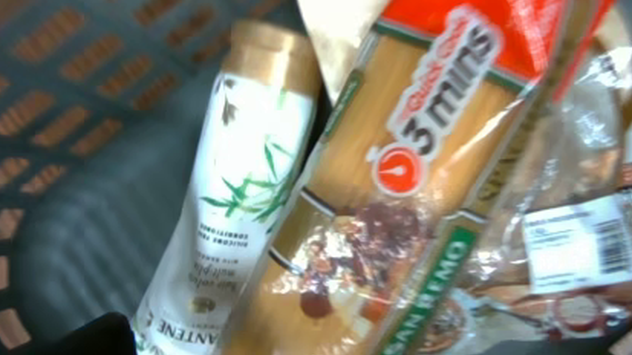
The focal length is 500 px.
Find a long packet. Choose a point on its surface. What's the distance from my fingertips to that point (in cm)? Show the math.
Where the fingertips would meet: pixel (375, 342), depth ≈ 9.5 cm
Long packet: pixel (481, 32), depth ≈ 18.3 cm
Forward = object depth − fingertip depth = 18.3 − 9.5 = 8.8 cm
Right of the fingertips ≈ 3.8 cm
Down from the fingertips ≈ -8.3 cm
Straight-line distance = √(forward² + right² + down²) = √(8.8² + 3.8² + (-8.3)²) = 12.7 cm
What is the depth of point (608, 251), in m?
0.223
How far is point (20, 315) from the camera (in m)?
0.242
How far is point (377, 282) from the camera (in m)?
0.195
